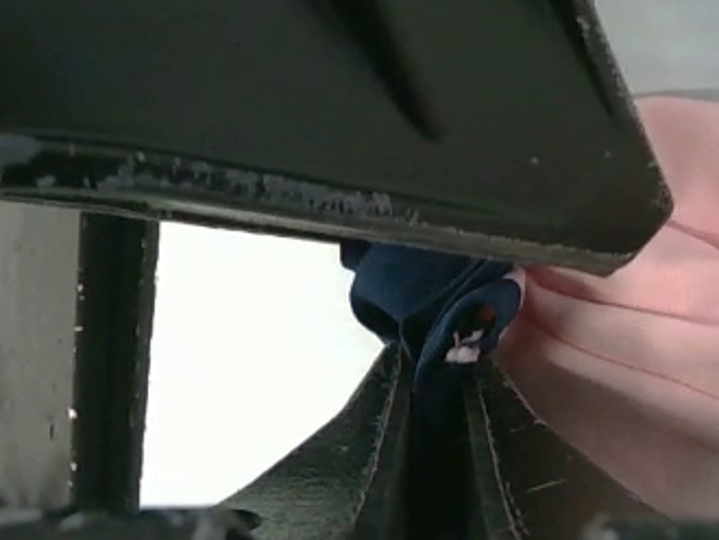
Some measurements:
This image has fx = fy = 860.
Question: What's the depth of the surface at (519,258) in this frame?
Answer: 4 inches

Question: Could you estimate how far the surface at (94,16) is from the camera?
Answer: 3 inches

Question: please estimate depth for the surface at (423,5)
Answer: 3 inches

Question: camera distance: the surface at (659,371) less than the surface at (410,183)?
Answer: no

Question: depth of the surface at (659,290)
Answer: 5 inches

